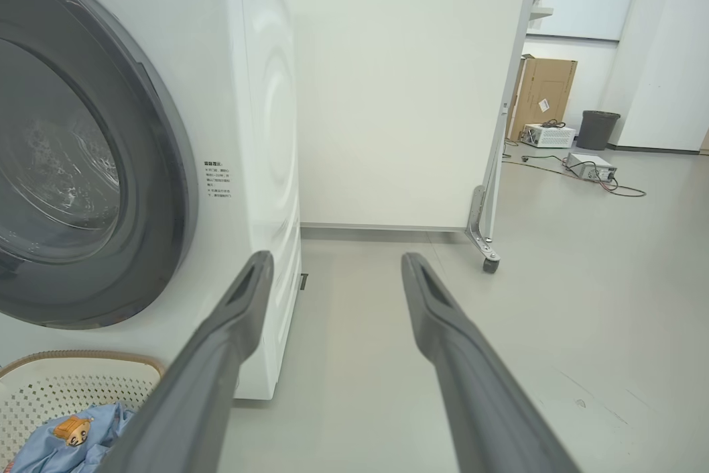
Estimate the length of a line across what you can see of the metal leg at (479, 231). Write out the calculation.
Actual span: about 24.5 cm
Opposite edges: (472, 197), (488, 271)
Span in the image = sqrt((488 - 472)^2 + (271 - 197)^2) = 76 px
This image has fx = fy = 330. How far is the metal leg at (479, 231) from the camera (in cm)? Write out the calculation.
Depth = focal length * actual span / span in the image = 330 * 24.5 / 76 = 106.4 cm
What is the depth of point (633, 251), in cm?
109.9
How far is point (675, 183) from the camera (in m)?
1.765
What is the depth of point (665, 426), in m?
0.553
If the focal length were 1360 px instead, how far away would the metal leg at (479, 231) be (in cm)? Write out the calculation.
Depth = focal length * actual span / span in the image = 1360 * 24.5 / 76 = 438.4 cm
